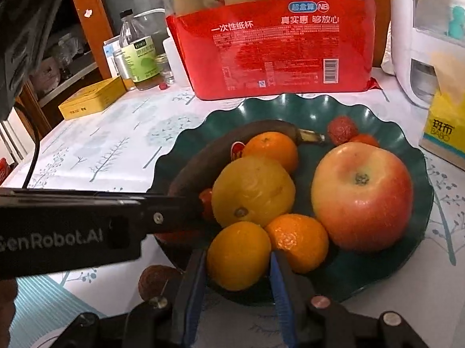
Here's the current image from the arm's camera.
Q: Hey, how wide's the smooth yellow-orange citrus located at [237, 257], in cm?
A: 3.6 centimeters
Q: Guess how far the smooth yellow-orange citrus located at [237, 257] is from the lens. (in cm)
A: 11.2 centimeters
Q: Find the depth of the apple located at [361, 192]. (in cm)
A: 12.1 centimeters
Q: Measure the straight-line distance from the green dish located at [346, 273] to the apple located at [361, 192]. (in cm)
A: 5.1 centimeters
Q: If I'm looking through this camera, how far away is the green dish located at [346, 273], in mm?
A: 133 millimeters
